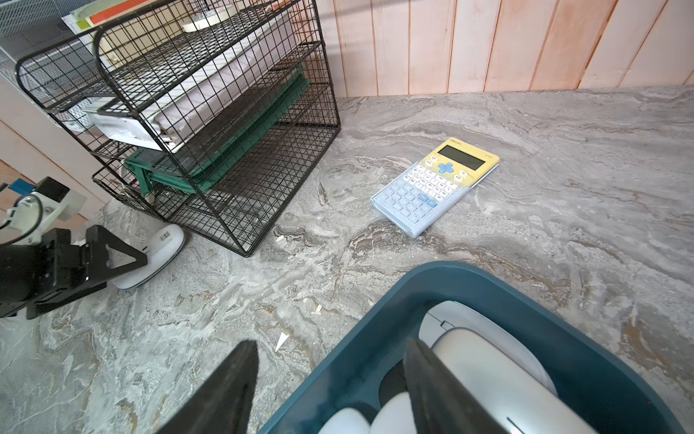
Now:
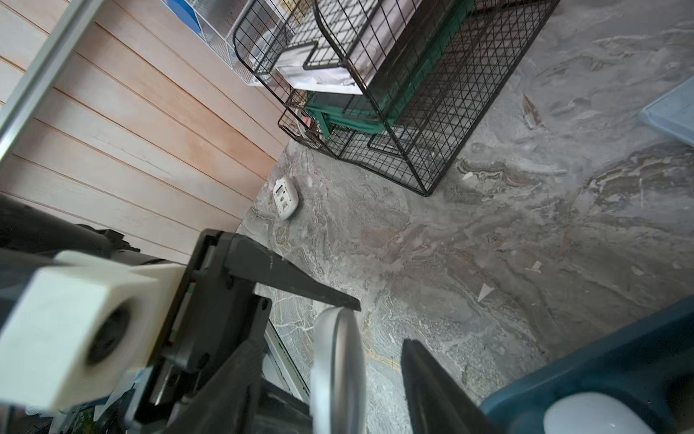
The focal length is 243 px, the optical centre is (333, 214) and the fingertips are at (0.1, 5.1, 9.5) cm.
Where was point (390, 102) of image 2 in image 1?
[212, 167]
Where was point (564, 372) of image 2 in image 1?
[308, 386]
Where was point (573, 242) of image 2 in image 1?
[340, 287]
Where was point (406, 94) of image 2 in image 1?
[228, 164]
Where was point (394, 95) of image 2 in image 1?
[215, 161]
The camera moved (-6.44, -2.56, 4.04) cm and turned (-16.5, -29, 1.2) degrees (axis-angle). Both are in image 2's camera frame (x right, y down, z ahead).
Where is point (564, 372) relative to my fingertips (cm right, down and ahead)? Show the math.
Match in image 1: (308, 386)
Lens distortion: small
Corrected for the turn = (308, 386) rotated by (16.5, 29, -1.2) degrees = (435, 304)
Parallax in x = 435 - 564 = -129 px
Pixels from centre = 435 - 333 = 102 px
Depth = (focal length × move right - pixels from centre × move ahead) / parallax = (243 × (-6.44) - 102 × 4.04) / (-129) = (-1564.92 - 412.08) / (-129) = -1977 / (-129) = 15.3 cm
Right of the camera ≈ 14.6 cm
Down from the camera ≈ 9.3 cm
Offset = (right, down, depth) - fingertips = (14.6, 9.3, 15.3) - (0.1, 5.1, 9.5) = (14.5, 4.2, 5.8) cm
Is that point where the fingertips would close? no
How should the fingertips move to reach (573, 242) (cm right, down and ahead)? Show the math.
Match in image 1: (340, 287)
Lens distortion: small
Corrected for the turn = (340, 287) rotated by (16.5, 29, -1.2) degrees = (475, 217)
Parallax in x = 475 - 573 = -98 px
Pixels from centre = 475 - 333 = 142 px
Depth = (focal length × move right - pixels from centre × move ahead) / parallax = (243 × (-6.44) - 142 × 4.04) / (-98) = (-1564.92 - 573.68) / (-98) = -2138.6 / (-98) = 21.8 cm
Right of the camera ≈ 21.7 cm
Down from the camera ≈ 2.4 cm
Offset = (right, down, depth) - fingertips = (21.7, 2.4, 21.8) - (0.1, 5.1, 9.5) = (21.6, -2.7, 12.3) cm
Is that point where the fingertips would close? no
